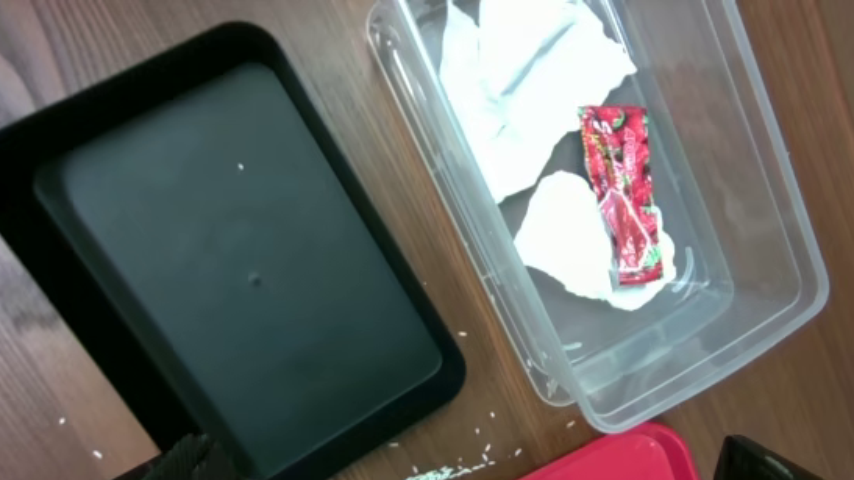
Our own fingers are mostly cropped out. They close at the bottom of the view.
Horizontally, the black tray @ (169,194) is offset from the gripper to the left.
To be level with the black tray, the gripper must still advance 249mm.
